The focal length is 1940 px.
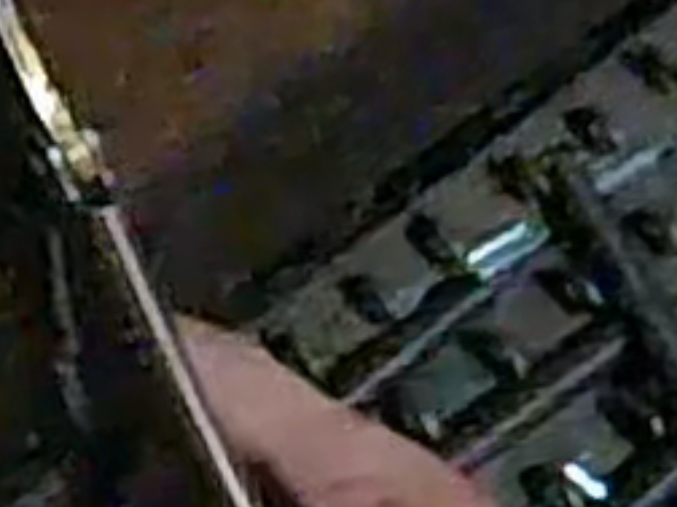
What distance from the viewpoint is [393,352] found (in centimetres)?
86.2

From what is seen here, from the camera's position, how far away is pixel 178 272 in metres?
0.861

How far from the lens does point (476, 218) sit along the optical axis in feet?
2.858

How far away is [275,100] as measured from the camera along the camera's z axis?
869mm

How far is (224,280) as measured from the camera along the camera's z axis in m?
0.871

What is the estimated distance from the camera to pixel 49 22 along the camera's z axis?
0.858 m

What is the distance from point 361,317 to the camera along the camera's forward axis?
867 mm

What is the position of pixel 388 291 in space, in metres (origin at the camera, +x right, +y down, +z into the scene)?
(0.022, 0.017, 0.868)

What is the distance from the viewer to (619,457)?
818mm

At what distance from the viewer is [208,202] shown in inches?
34.05

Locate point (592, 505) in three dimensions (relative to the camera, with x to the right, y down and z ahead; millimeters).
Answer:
(107, 107, 819)
